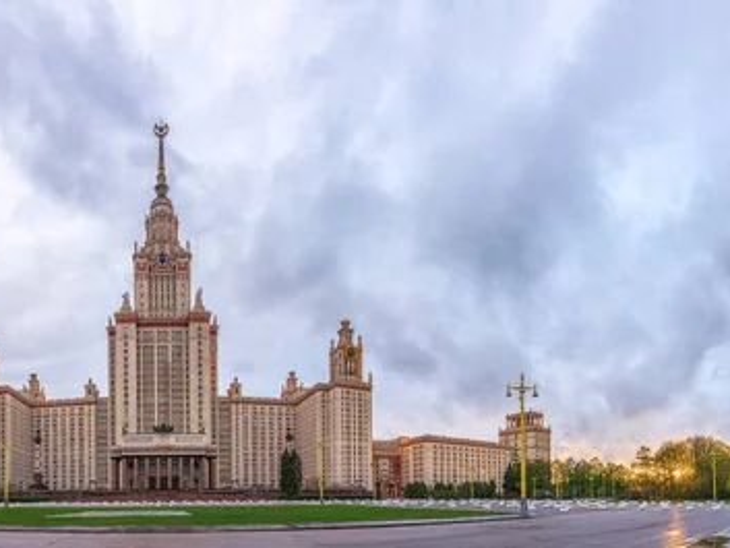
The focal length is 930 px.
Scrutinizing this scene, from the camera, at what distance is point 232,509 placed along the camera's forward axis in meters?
66.5

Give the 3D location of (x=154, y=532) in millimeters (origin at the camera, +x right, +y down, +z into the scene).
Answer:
(-8635, 10602, 37557)

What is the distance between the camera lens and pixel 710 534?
38.4 meters

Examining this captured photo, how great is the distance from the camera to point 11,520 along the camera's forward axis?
48.2 m

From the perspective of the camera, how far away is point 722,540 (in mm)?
34587

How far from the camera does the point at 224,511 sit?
200 feet

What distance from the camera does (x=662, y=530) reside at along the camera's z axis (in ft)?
135

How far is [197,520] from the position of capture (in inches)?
1875

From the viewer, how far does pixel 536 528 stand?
140 ft

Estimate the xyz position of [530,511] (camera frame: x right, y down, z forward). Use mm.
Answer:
(10990, 16005, 64410)

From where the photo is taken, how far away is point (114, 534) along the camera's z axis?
118ft

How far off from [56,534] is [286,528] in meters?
9.86

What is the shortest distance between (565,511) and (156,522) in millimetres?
33115

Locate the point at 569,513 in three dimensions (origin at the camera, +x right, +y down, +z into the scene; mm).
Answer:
(13223, 15678, 62834)
